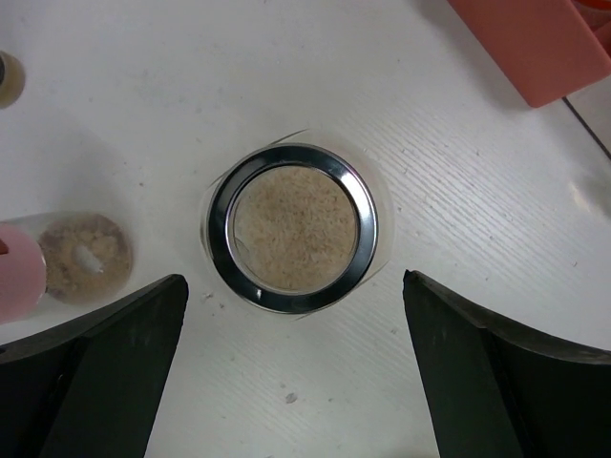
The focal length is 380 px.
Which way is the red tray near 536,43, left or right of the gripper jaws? Right for the red tray near 536,43.
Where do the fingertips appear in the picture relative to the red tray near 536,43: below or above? In the picture, the fingertips are below the red tray near 536,43.
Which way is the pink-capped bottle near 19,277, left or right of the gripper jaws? Left for the pink-capped bottle near 19,277.
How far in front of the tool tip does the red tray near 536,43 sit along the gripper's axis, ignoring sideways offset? 135 millimetres.
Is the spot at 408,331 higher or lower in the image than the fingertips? The spot at 408,331 is lower in the image.
